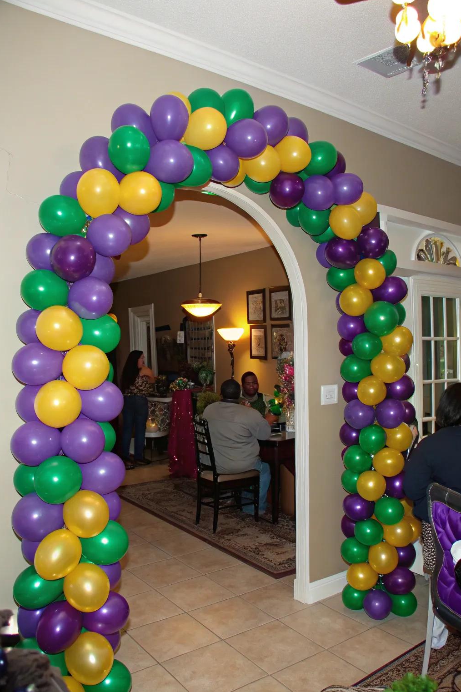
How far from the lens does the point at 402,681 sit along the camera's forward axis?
53.3 inches

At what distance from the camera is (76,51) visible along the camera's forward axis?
96.0 inches

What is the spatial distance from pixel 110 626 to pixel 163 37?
2.66 meters

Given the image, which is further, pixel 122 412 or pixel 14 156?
pixel 122 412

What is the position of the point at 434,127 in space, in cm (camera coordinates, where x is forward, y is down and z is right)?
(383, -155, 144)

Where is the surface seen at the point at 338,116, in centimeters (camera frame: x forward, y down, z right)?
(350, -149, 70)

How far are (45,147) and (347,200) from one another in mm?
1544

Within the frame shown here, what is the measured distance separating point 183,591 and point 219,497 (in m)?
1.33

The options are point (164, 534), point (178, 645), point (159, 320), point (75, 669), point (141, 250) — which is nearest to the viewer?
point (75, 669)

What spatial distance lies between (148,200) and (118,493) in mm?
4464

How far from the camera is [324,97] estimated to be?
3.33m

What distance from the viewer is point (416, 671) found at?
251 cm

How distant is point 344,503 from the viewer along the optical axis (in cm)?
313

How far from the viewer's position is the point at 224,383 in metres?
4.78

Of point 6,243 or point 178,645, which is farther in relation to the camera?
point 178,645

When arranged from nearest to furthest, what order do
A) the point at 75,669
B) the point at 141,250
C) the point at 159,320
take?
1. the point at 75,669
2. the point at 141,250
3. the point at 159,320

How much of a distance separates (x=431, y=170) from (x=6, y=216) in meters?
3.25

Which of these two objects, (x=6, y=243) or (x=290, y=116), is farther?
(x=290, y=116)

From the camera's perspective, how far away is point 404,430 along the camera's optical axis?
3068mm

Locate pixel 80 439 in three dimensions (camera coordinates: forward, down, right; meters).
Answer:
(1.99, 0.35, -0.55)

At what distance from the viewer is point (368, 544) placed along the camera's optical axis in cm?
302

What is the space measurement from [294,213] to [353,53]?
875mm

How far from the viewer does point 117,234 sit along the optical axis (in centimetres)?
208
